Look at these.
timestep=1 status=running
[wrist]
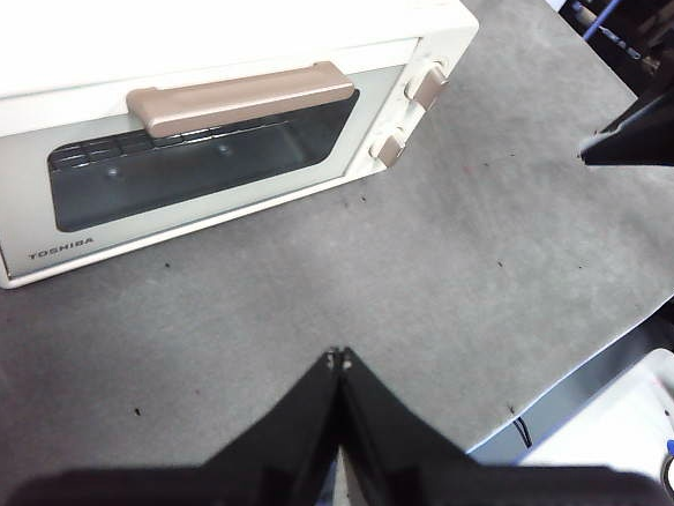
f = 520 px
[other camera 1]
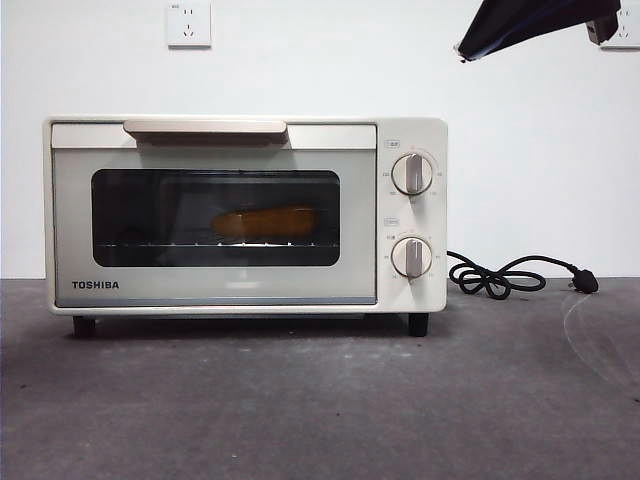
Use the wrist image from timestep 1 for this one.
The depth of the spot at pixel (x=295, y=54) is 0.314 m.
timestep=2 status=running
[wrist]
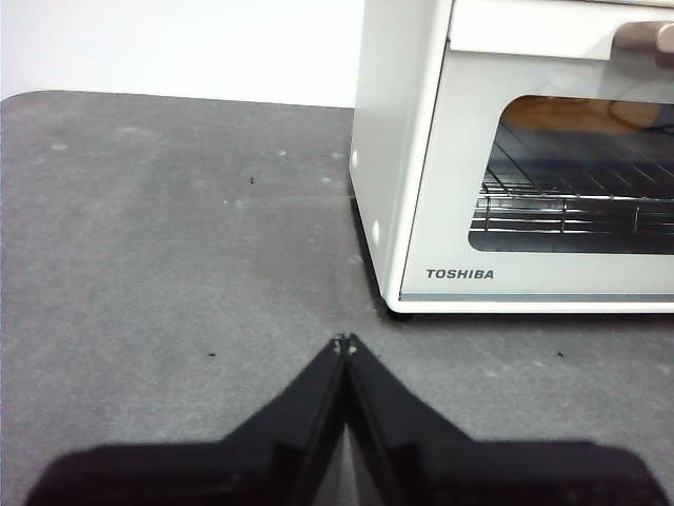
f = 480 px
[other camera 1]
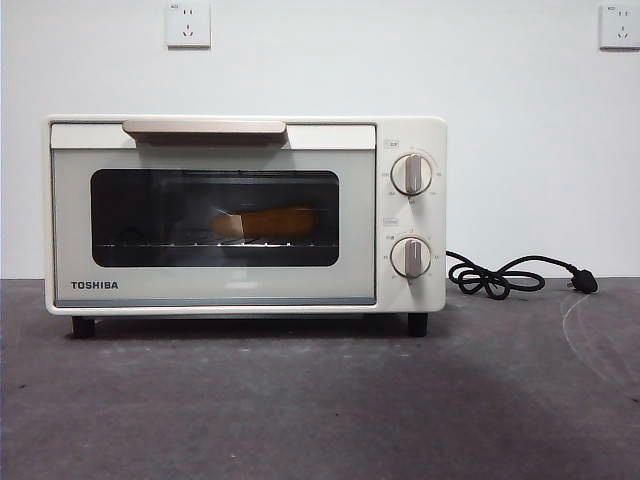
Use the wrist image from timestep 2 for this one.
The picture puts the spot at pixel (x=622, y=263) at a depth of 0.286 m.
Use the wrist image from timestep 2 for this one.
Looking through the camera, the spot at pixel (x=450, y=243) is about 0.265 m away.
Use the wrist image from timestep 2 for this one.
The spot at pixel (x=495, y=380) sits 0.279 m from the camera.
